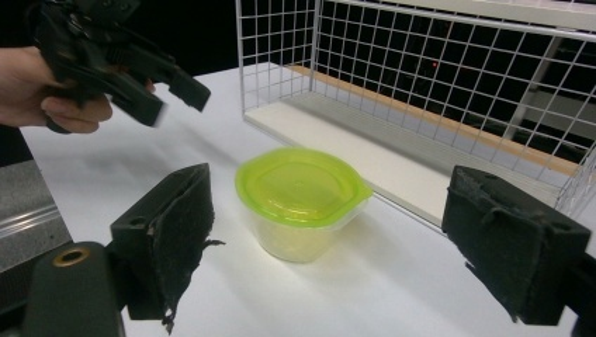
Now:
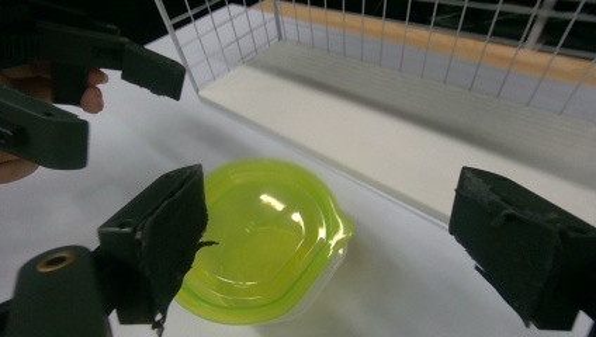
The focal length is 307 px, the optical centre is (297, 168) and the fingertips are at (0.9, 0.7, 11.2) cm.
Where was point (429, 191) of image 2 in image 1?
[424, 201]
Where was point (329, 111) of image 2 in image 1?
[347, 142]
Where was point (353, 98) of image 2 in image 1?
[366, 137]
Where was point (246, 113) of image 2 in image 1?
[283, 131]
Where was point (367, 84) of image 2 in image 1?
[377, 131]
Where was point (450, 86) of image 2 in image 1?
[437, 141]
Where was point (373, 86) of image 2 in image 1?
[382, 132]
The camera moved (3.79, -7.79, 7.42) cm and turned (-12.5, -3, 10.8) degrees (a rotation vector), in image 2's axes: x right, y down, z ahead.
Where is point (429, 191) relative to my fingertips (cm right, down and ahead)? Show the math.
Match in image 1: (424, 201)
Lens distortion: small
Without the rotation = (424, 201) rotated by (12.5, 3, -10.8) degrees = (442, 107)
Shift in y = 107 − 191 = -84 px
Pixels from centre = 107 − 168 = -61 px
Depth = (focal length × move down − pixels from centre × move ahead) ÷ shift = (307 × (-7.79) − (-61) × 7.42) ÷ (-84) = (-2391.53 − (-452.62)) ÷ (-84) = -1938.91 ÷ (-84) = 23.1 cm
Right of the camera = (x − centre x) × depth ÷ focal length = (429 − 297) × 23.1 ÷ 307 = 9.9 cm
Down from the camera = (y − centre y) × depth ÷ focal length = (191 − 168) × 23.1 ÷ 307 = 1.7 cm
Offset = (right, down, depth) − fingertips = (9.9, 1.7, 23.1) − (0.9, 0.7, 11.2) = (9.0, 1.0, 11.9) cm
Is that point where the fingertips would close? no
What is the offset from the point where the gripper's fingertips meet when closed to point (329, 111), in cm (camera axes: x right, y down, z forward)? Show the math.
Match in image 1: (347, 142)
Lens distortion: small
Without the rotation = (347, 142) rotated by (12.5, 3, -10.8) degrees = (354, 61)
Shift in y = 61 − 111 = -50 px
Pixels from centre = 61 − 168 = -107 px
Depth = (focal length × move down − pixels from centre × move ahead) ÷ shift = (307 × (-7.79) − (-107) × 7.42) ÷ (-50) = (-2391.53 − (-793.94)) ÷ (-50) = -1597.59 ÷ (-50) = 32.0 cm
Right of the camera = (x − centre x) × depth ÷ focal length = (329 − 297) × 32.0 ÷ 307 = 3.3 cm
Down from the camera = (y − centre y) × depth ÷ focal length = (111 − 168) × 32.0 ÷ 307 = -5.9 cm
Offset = (right, down, depth) − fingertips = (3.3, -5.9, 32.0) − (0.9, 0.7, 11.2) = (2.4, -6.6, 20.8) cm
Is that point where the fingertips would close? no
